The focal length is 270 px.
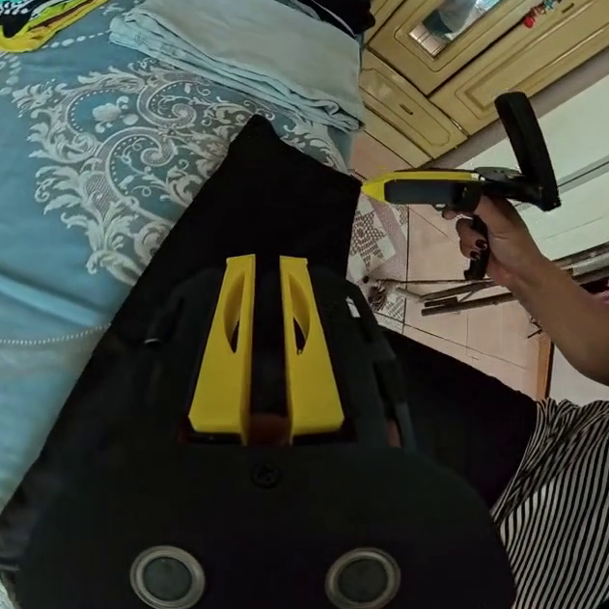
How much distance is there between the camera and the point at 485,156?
1.484 meters

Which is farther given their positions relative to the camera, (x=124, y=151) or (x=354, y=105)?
(x=354, y=105)

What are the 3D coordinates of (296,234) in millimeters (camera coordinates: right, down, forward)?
(-10, -104, 393)

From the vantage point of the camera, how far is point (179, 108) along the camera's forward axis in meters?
0.336

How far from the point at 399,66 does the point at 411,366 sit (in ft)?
5.274

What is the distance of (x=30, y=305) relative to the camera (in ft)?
0.715

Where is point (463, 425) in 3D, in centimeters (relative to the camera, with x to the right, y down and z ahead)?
(24.6, 18.7, 36.3)

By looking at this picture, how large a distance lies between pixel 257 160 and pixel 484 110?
1.787m

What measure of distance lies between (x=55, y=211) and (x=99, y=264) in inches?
3.99

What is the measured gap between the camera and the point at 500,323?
232.8cm

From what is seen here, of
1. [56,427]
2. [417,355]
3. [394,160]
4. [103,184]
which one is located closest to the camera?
[56,427]

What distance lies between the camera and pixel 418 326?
1605 millimetres

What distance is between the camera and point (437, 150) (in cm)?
168.0

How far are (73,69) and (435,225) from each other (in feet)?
7.274

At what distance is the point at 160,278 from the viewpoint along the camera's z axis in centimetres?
29.4

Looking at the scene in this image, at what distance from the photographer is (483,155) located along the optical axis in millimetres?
1480

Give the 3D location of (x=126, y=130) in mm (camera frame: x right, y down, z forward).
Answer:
(-259, -254, 291)

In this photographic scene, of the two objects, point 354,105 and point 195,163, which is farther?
point 354,105

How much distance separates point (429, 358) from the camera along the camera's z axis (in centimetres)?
42.5

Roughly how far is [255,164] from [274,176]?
0.116ft

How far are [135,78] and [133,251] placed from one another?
12.82 inches

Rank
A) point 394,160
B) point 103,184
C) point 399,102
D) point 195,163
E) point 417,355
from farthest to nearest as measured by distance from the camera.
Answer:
point 394,160, point 399,102, point 417,355, point 195,163, point 103,184
